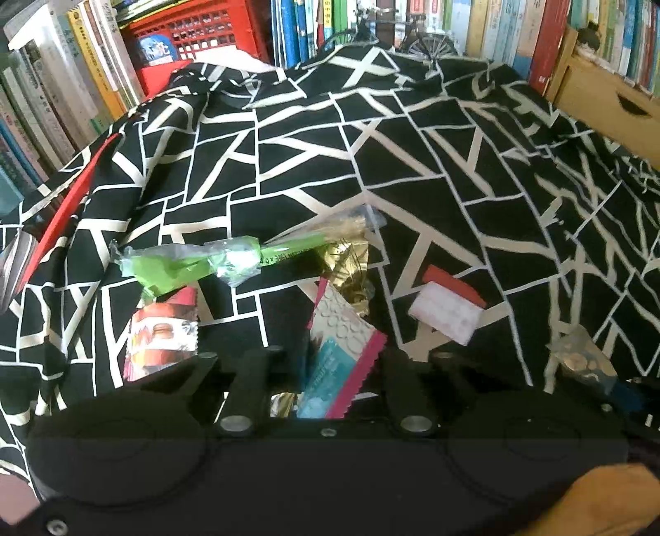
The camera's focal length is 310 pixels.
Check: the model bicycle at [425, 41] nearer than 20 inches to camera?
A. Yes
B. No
A
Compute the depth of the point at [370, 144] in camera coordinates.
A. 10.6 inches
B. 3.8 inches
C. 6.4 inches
A
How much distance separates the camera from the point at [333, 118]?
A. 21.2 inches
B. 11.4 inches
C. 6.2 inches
B
